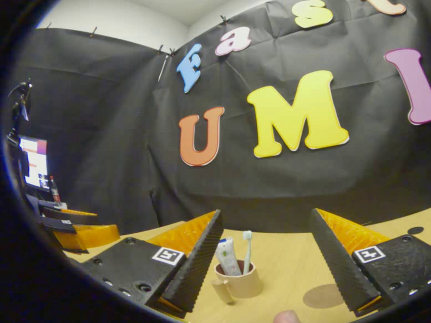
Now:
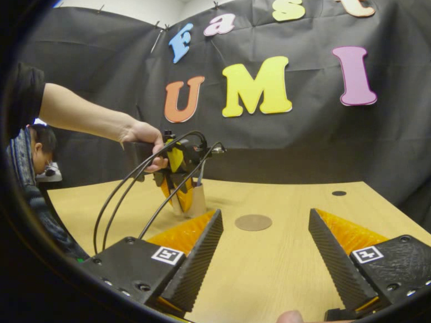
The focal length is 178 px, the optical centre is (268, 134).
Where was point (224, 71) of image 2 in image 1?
[249, 98]
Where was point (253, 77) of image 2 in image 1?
[289, 101]
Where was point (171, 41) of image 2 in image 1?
[178, 67]
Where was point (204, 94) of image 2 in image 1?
[227, 129]
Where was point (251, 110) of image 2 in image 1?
[293, 146]
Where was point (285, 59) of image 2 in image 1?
[328, 74]
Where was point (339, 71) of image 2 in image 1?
[399, 82]
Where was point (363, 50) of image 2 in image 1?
[416, 53]
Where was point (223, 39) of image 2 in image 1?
[241, 57]
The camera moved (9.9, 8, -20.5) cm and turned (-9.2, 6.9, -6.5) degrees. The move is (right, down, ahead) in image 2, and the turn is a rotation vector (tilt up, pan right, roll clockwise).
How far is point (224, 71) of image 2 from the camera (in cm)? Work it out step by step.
Same point in image 1: (249, 98)
Lens distortion: too large to triangulate
Depth by eye ≈ 91.9 cm
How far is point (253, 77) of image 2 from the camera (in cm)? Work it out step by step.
Same point in image 1: (289, 101)
Lens distortion: too large to triangulate
Depth by eye ≈ 85.5 cm
